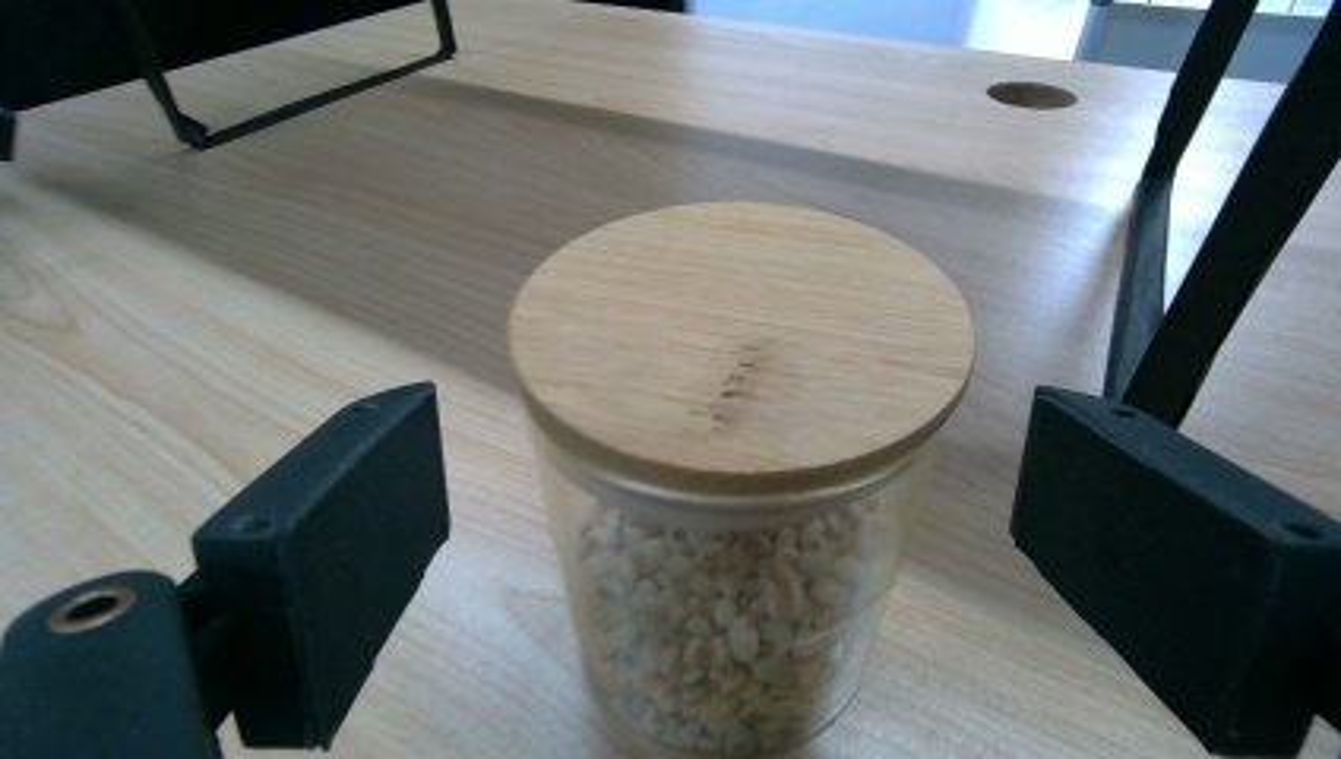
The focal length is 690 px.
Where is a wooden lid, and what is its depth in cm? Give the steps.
Position in the image: (741, 336)
Edge pixels: (513, 349), (972, 349)
Size in pixels = 972 - 513 = 459 px
True size ~ 6.3 cm
Depth = focal length * true size / size in pixels = 690 * 6.3 / 459 = 9.5 cm
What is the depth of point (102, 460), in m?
0.197
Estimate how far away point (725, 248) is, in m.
0.116
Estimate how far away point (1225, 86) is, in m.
0.410
